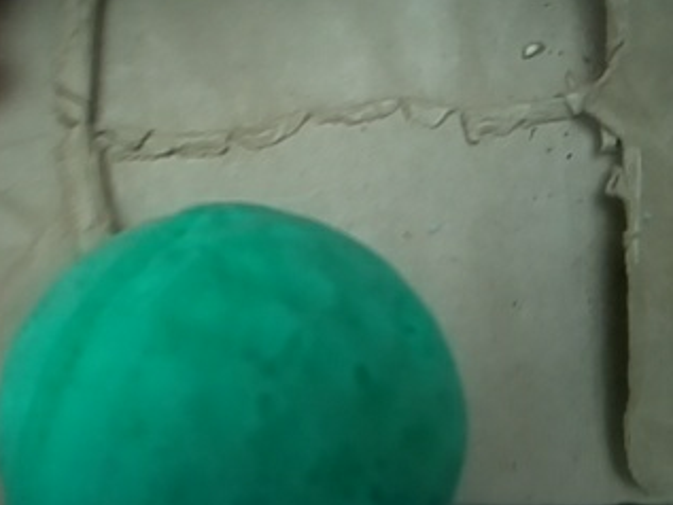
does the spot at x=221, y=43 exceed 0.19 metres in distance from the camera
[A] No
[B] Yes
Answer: [A] No
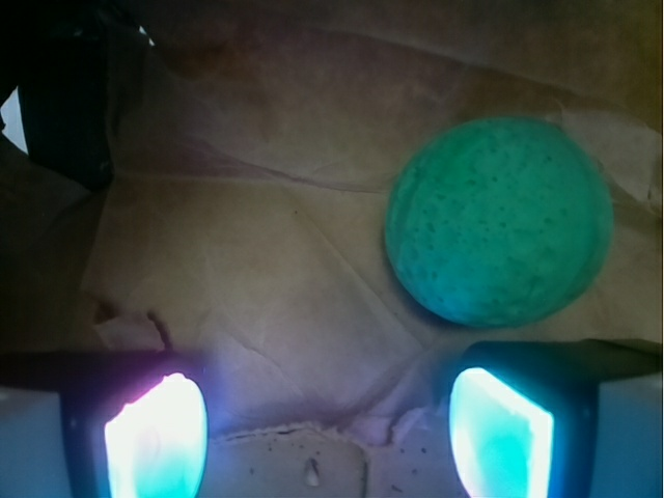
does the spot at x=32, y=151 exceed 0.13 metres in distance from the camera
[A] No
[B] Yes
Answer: [A] No
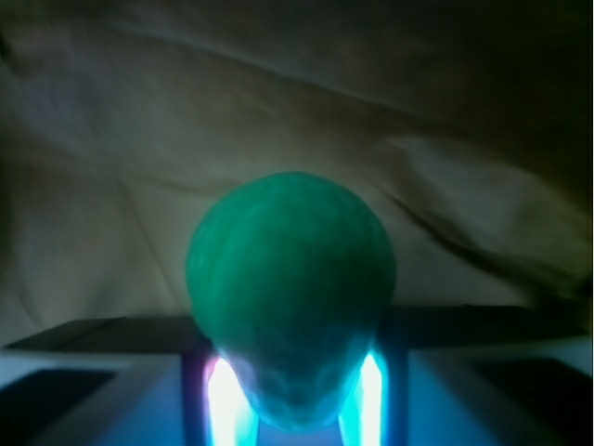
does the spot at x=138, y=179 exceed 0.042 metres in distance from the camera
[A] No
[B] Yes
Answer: [B] Yes
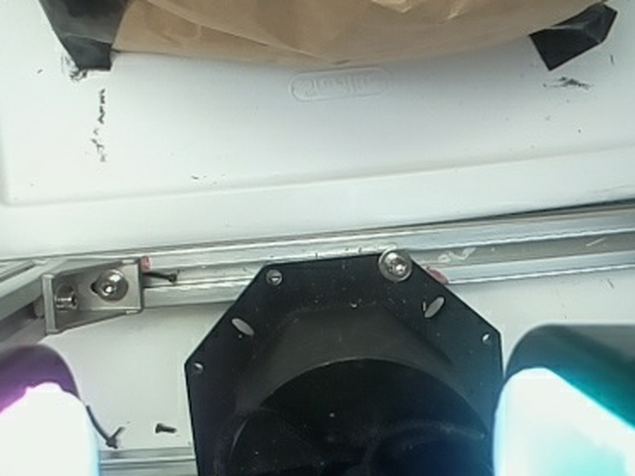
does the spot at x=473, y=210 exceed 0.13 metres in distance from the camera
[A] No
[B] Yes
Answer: [B] Yes
